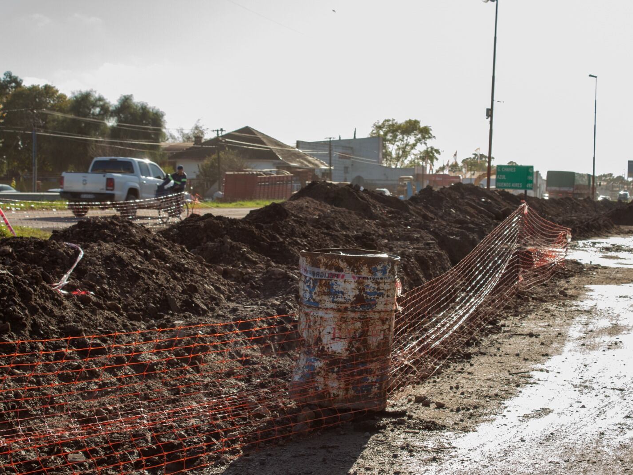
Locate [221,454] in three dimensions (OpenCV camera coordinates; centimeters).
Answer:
(-62, 142, 432)

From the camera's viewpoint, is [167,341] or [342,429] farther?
[167,341]

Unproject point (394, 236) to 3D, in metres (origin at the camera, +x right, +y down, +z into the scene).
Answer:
(1.75, -0.01, 14.73)

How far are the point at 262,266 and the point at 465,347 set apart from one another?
3540 millimetres

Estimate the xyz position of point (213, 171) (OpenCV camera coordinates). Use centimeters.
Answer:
(-894, -575, 5749)

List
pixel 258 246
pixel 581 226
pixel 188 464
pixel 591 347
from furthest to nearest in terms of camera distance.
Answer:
pixel 581 226
pixel 258 246
pixel 591 347
pixel 188 464

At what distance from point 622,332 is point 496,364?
2.38 m

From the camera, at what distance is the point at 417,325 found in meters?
7.55

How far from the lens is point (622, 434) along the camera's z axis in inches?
183

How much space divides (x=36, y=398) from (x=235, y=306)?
10.6 ft

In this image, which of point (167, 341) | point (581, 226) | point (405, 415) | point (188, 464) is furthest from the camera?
point (581, 226)

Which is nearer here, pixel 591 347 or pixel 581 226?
pixel 591 347

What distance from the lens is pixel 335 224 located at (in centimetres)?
1414

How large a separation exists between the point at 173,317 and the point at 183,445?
2777mm

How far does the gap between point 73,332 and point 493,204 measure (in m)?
25.2

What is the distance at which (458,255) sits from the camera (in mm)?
14748

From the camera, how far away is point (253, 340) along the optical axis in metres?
6.79

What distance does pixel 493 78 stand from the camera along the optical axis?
3541 cm

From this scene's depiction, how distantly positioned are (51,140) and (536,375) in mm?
63844

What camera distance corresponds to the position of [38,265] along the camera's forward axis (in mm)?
7115

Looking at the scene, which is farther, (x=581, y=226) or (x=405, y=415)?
(x=581, y=226)

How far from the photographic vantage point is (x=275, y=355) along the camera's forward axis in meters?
6.55

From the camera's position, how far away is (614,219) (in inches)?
1512
